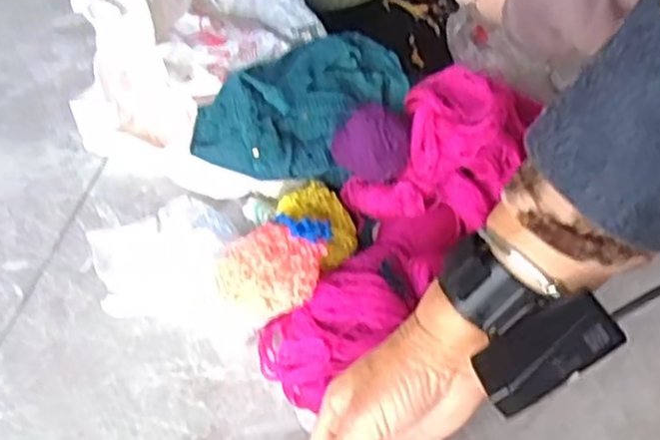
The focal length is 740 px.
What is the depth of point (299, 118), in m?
0.631
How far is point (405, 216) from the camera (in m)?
0.576
